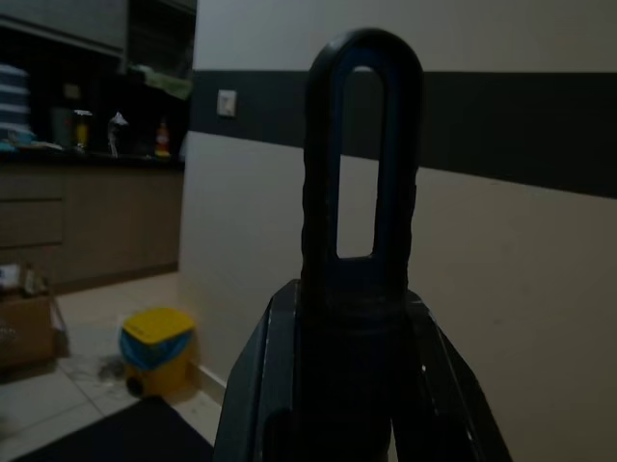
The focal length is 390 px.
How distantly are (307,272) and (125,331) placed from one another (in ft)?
4.509

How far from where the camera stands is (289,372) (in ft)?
0.227

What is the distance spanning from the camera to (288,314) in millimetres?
83

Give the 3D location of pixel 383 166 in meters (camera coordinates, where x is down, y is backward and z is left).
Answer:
(-0.013, -0.077, -0.014)

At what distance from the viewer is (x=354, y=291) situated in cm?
7.9

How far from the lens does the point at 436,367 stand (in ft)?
0.241

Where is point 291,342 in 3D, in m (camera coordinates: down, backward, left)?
(0.021, -0.076, 0.004)

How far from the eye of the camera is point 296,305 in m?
0.084

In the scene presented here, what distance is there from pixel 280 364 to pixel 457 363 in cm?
3.4

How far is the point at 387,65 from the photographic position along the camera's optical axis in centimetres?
7.2

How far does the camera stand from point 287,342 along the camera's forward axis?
76mm

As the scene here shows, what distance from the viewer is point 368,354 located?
79 millimetres

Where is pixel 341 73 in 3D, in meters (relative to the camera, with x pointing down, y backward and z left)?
(-0.028, -0.069, -0.005)

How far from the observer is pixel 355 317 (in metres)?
0.077
